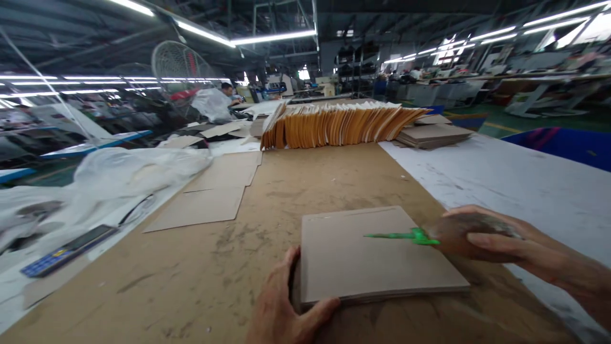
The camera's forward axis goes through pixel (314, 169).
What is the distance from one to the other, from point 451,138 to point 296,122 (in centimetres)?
60.6

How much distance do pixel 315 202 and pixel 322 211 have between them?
41 mm

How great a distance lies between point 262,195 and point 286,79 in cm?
424.7

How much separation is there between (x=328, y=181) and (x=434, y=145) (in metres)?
0.461

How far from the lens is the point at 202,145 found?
33.48 inches

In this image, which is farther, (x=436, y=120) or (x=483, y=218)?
(x=436, y=120)

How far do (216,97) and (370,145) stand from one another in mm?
1225

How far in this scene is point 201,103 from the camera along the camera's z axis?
1.069 m

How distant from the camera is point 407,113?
1.940ft

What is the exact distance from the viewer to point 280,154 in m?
0.679

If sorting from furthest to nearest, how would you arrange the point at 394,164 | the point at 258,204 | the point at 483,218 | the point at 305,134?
the point at 305,134 → the point at 394,164 → the point at 258,204 → the point at 483,218

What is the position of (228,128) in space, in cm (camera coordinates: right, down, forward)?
(-59.9, -38.1, 103.8)

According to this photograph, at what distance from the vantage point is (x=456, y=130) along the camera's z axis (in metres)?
0.622

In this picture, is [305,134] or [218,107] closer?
[305,134]

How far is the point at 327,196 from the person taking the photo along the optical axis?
0.409 meters

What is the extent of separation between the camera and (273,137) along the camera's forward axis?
682 mm

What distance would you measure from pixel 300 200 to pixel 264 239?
143 millimetres

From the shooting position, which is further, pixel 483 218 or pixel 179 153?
pixel 179 153

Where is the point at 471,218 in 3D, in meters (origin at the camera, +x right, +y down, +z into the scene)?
(0.187, 0.076, 0.178)

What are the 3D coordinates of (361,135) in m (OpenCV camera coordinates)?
(0.210, -0.207, 0.672)

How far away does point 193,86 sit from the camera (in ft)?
4.369

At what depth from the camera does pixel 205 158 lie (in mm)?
676

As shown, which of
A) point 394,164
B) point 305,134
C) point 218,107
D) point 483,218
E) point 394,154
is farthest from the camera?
point 218,107
